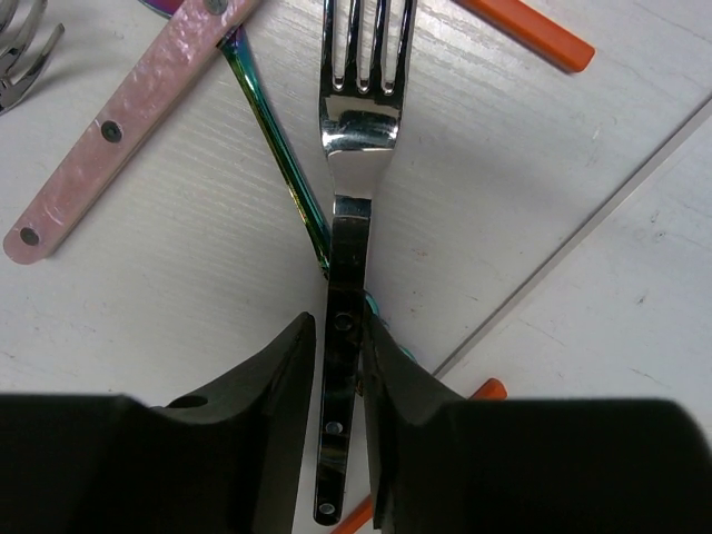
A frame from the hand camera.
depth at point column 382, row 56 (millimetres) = 119
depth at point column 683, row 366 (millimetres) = 158
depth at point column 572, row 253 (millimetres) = 142
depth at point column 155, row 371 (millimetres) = 166
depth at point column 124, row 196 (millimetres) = 139
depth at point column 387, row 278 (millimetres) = 148
